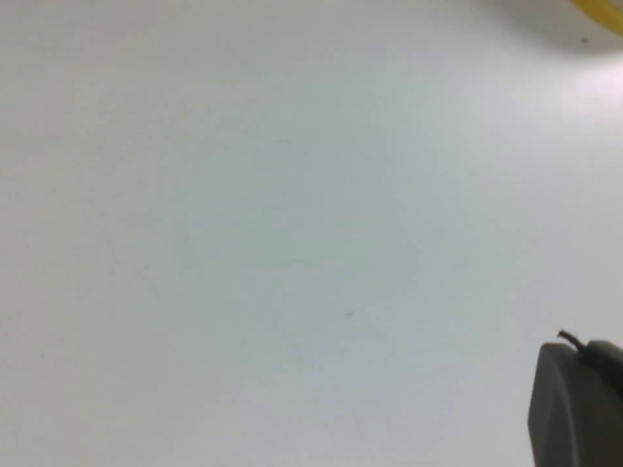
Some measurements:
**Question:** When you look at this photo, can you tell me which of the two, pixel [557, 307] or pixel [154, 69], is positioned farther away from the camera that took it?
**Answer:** pixel [557, 307]

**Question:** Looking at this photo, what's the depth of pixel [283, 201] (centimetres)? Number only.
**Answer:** 25.0

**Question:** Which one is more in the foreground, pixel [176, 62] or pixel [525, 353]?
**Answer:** pixel [176, 62]

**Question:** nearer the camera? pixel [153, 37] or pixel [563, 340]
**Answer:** pixel [153, 37]

